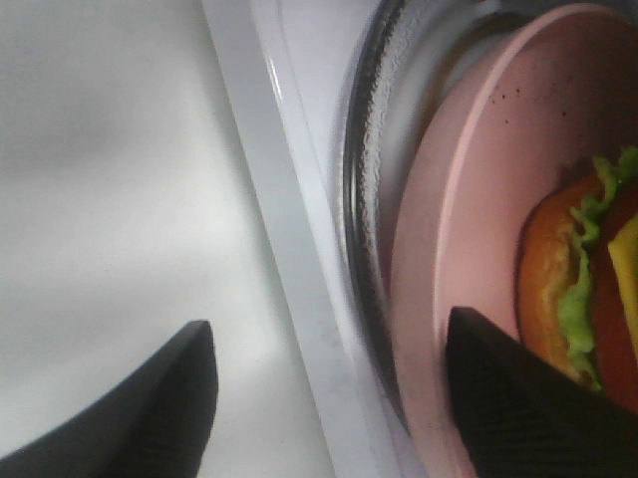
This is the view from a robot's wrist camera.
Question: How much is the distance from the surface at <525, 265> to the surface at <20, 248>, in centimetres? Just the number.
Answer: 15.5

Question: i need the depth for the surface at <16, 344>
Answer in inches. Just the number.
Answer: 5.2

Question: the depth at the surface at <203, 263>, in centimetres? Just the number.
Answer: 16.1

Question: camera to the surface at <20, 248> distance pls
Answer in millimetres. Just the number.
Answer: 133

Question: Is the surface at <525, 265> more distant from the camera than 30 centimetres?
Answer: Nope.

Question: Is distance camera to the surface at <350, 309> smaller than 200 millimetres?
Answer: Yep.

